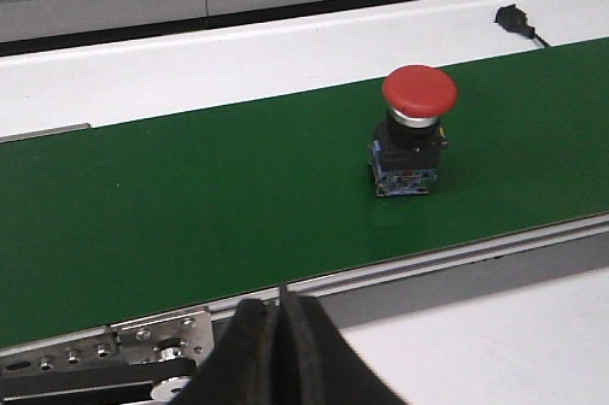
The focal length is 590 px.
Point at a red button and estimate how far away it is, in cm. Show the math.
Position in the image: (420, 89)
Edge pixels: (382, 91), (457, 91)
Size in pixels = 457 - 382 = 75 px
True size ≈ 3.7 cm
Distance = focal length · true size / size in pixels = 590 · 3.7 / 75 = 29.1 cm
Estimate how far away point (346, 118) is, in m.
0.402
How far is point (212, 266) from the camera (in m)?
0.330
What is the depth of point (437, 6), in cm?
59.8
